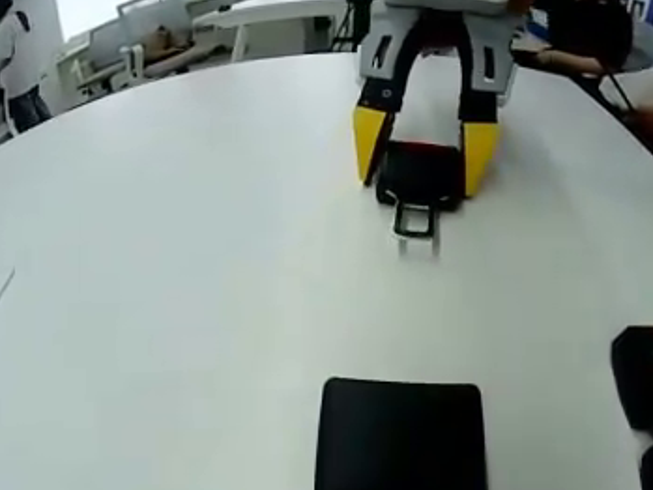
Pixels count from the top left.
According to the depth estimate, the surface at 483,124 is 9.1 inches from the camera.
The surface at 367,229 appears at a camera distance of 8.5 inches.
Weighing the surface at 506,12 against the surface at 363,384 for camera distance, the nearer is the surface at 363,384.
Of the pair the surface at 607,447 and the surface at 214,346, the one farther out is the surface at 214,346.
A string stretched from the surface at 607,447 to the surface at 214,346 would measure 6.7 inches.
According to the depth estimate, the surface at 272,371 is 6.0 inches from the camera.
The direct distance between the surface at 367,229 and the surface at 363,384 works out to 4.6 inches.
